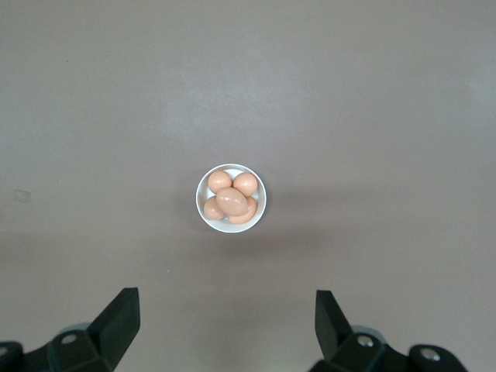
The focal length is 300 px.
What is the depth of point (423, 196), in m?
0.557
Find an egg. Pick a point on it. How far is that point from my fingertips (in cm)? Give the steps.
Where the fingertips would meet: at (230, 296), depth ≈ 16.4 cm
Egg: at (231, 201), depth ≈ 48.1 cm
Forward = object depth − fingertip depth = 48.1 − 16.4 = 31.7 cm
Right of the fingertips ≈ -1.9 cm
Down from the fingertips ≈ -3.8 cm
Total distance = √(forward² + right² + down²) = √(31.7² + (-1.9)² + (-3.8)²) = 32.0 cm
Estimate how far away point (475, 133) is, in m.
0.540
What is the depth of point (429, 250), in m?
0.572
